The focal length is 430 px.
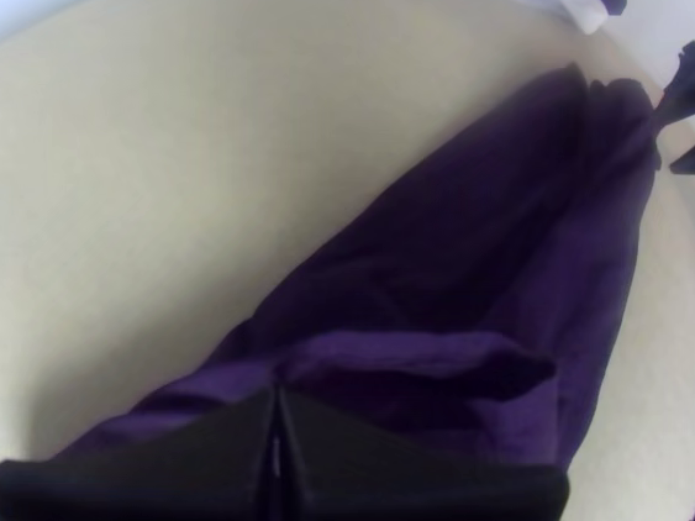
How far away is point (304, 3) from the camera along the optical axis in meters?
0.330

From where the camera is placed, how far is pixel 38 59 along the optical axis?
0.236 meters

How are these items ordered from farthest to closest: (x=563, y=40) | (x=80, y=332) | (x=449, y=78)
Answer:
(x=563, y=40), (x=449, y=78), (x=80, y=332)

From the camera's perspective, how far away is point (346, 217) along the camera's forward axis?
244 millimetres

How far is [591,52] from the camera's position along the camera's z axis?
19.09 inches

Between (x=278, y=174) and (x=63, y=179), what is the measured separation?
12.9cm

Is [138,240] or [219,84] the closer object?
[138,240]

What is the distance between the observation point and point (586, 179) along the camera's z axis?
28.3cm

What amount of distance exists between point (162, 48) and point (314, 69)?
11.4cm

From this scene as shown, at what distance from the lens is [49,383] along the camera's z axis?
0.531ft

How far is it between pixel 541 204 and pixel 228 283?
203 mm

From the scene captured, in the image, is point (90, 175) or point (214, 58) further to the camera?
point (214, 58)

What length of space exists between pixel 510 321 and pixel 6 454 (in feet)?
0.866

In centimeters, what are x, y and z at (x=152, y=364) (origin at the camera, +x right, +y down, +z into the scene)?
(-9.1, 4.9, 18.2)

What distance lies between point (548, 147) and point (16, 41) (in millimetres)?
437

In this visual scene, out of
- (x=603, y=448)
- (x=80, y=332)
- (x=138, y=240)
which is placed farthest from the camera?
(x=603, y=448)

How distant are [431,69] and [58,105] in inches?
11.35

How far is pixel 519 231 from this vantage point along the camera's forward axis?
0.231m

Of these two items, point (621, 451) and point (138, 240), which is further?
point (621, 451)

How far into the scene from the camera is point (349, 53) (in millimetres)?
311

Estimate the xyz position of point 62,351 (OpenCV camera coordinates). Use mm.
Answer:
(-137, 43, 170)

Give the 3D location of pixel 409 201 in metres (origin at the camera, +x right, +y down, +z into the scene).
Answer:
(0.036, -0.034, 0.244)

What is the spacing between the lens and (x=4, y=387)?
6.00 inches
